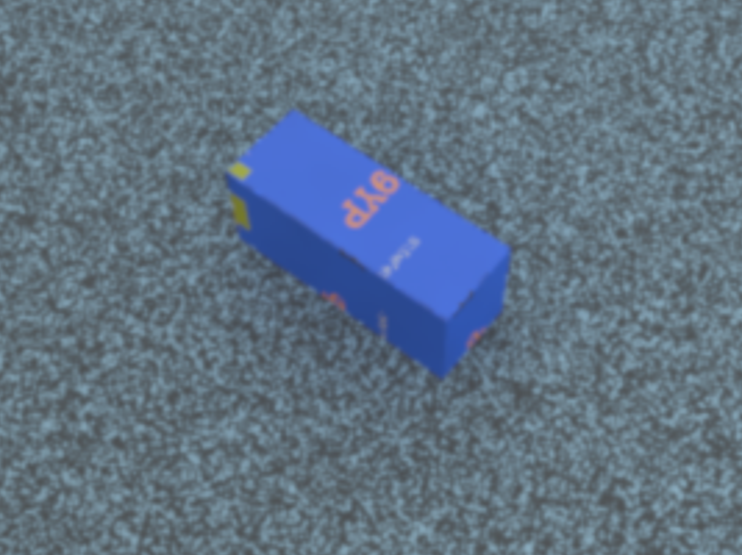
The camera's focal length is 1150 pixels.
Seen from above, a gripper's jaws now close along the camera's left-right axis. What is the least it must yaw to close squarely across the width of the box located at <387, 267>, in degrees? 49 deg
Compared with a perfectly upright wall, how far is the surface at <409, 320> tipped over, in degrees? 0 deg
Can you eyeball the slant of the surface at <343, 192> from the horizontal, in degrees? 0 deg
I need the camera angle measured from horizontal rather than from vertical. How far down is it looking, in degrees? 58 deg
